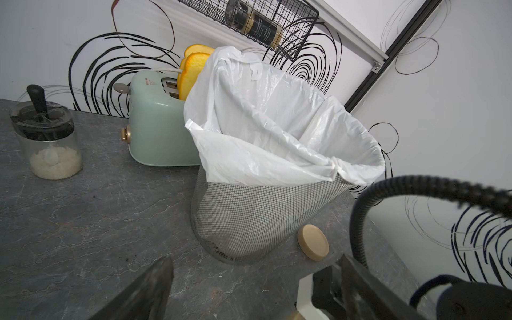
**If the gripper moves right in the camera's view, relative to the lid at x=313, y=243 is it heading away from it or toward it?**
Toward it

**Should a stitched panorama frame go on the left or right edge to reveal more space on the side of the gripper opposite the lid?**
Left

